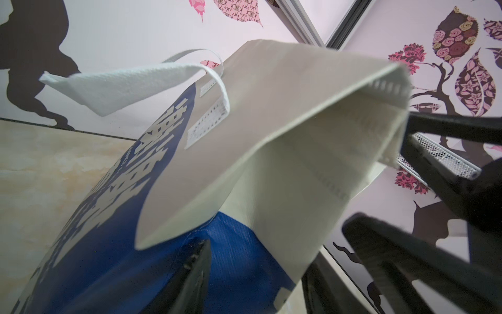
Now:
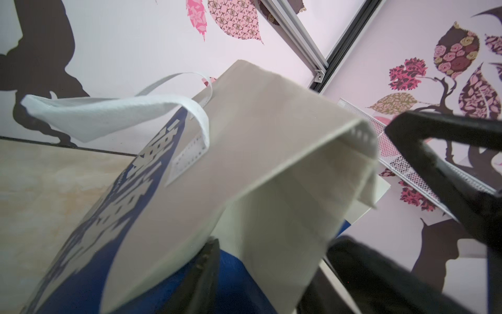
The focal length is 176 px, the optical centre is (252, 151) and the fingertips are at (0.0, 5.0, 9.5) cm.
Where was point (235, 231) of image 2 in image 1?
[246, 199]
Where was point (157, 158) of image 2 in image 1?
[167, 133]
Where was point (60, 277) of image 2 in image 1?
[78, 235]
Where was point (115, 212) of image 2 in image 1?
[130, 178]
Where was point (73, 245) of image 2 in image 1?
[86, 210]
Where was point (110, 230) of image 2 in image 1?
[129, 190]
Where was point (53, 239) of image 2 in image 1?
[57, 215]
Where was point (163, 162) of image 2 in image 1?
[176, 134]
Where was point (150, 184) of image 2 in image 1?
[166, 151]
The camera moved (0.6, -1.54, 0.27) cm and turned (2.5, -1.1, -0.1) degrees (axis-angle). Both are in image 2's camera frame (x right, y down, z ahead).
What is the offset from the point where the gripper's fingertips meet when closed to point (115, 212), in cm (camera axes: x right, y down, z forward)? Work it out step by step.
Same point in image 1: (130, 178)
Lens distortion: small, but non-square pixels can throw off triangulation
Depth by eye ≈ 11.3 cm
Right of the camera ≈ -8.8 cm
Down from the camera ≈ 3.7 cm
Offset = (right, down, depth) − fingertips = (-8.8, 3.7, 11.3) − (0.0, 5.0, 9.5) = (-8.8, -1.3, 1.8) cm
Between the fingers? no
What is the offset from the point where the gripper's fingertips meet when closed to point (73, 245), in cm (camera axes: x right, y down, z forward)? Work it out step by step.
Same point in image 1: (86, 210)
Lens distortion: small, but non-square pixels can throw off triangulation
Depth by eye ≈ 13.1 cm
Right of the camera ≈ -13.4 cm
Down from the camera ≈ 6.6 cm
Offset = (right, down, depth) − fingertips = (-13.4, 6.6, 13.1) − (0.0, 5.0, 9.5) = (-13.4, 1.6, 3.6) cm
Between the fingers? no
